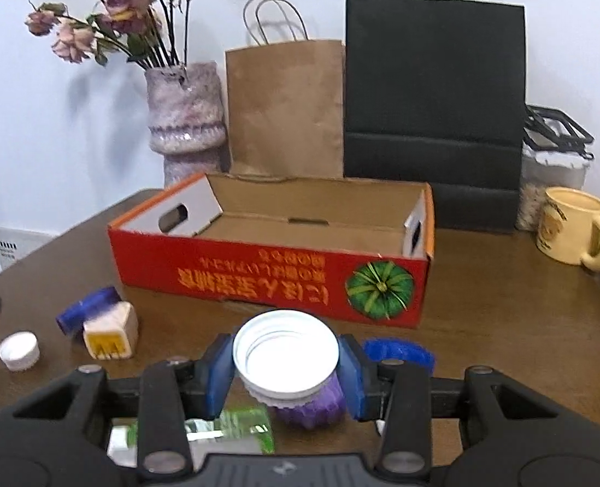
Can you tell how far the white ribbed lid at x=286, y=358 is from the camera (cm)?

I'd say 13.5 cm.

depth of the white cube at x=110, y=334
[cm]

Roughly 30.4 cm.

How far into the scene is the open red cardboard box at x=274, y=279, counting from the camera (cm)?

36.6 cm from the camera.

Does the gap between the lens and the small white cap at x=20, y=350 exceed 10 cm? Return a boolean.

True

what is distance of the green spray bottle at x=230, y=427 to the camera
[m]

The camera is 0.215 m from the green spray bottle at x=230, y=427.

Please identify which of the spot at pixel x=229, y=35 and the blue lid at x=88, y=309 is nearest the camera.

The blue lid at x=88, y=309, I think.

